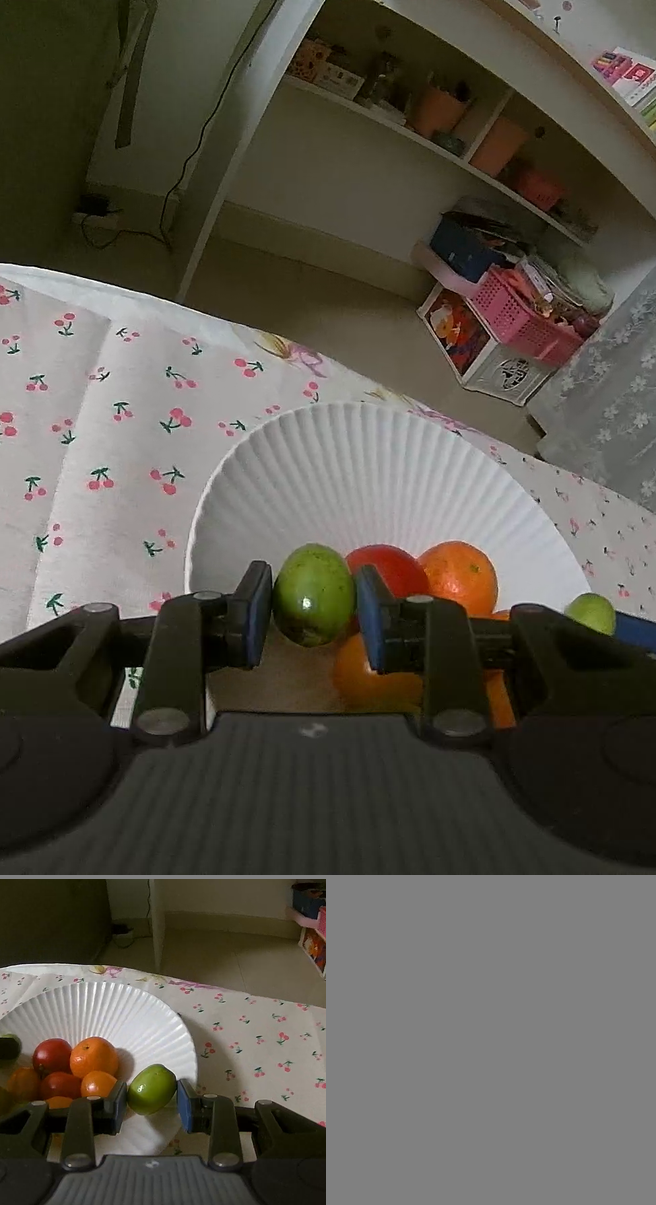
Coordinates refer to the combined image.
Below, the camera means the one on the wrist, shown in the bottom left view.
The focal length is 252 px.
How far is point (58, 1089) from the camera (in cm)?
17.8
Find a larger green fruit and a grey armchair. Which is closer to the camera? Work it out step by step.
Larger green fruit: pixel (152, 1093), depth ≈ 13.3 cm
Grey armchair: pixel (18, 900), depth ≈ 44.8 cm
Depths: 13.3 < 44.8
Answer: larger green fruit
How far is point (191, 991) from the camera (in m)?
0.305
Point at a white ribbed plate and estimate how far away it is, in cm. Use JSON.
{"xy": [120, 1015], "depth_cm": 24.7}
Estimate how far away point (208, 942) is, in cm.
107.7
